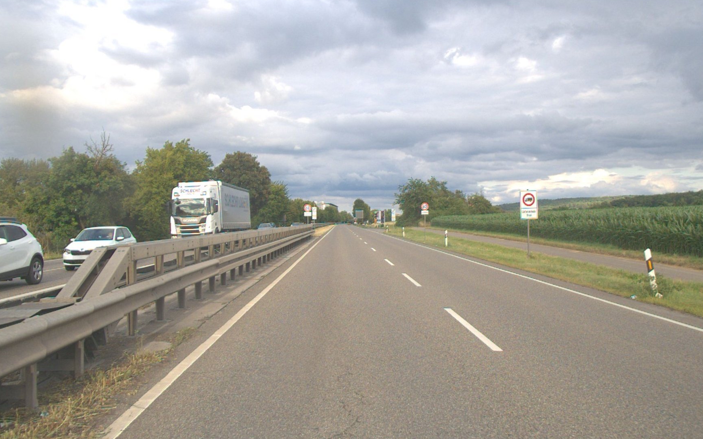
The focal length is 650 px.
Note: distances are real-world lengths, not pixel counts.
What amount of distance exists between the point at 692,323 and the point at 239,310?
7210mm

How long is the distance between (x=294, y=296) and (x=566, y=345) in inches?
252

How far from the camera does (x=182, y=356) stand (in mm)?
7288

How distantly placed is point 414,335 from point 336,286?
6489mm

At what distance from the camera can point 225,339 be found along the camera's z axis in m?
8.34

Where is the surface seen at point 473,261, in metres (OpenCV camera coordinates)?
(4.79, 1.56, 25.56)

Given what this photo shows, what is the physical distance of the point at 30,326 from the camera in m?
4.82

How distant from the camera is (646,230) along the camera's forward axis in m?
31.9

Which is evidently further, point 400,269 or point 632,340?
point 400,269

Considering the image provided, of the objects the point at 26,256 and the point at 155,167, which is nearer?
the point at 26,256

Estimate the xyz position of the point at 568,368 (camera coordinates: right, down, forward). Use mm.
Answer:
(2292, 1499, 6866)

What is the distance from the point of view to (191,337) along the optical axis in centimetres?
834

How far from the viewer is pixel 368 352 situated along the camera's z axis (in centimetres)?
767

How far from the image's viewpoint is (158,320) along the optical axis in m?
9.82

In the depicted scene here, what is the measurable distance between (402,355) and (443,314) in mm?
3359

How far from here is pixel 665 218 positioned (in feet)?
103

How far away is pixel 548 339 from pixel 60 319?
19.4ft

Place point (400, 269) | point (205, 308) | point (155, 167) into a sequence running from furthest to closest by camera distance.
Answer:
point (155, 167) > point (400, 269) > point (205, 308)

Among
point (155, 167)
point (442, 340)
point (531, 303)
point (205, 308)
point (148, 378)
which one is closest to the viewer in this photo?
point (148, 378)

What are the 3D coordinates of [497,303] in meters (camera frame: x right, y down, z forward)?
(2.76, 1.52, 12.34)

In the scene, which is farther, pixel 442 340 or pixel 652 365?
pixel 442 340

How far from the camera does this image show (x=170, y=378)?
6.30m

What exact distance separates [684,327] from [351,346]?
5.30m
